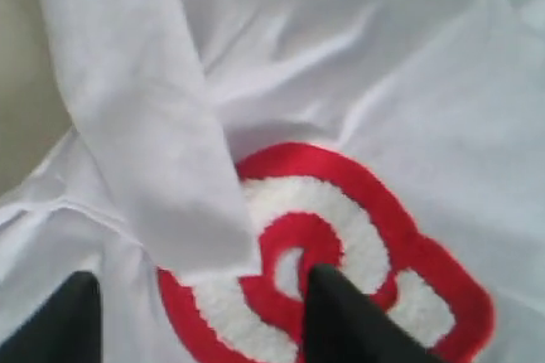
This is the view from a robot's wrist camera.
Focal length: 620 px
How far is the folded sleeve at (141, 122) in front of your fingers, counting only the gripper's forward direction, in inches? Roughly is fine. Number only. 5
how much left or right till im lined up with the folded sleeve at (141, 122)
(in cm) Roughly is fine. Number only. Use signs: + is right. -2
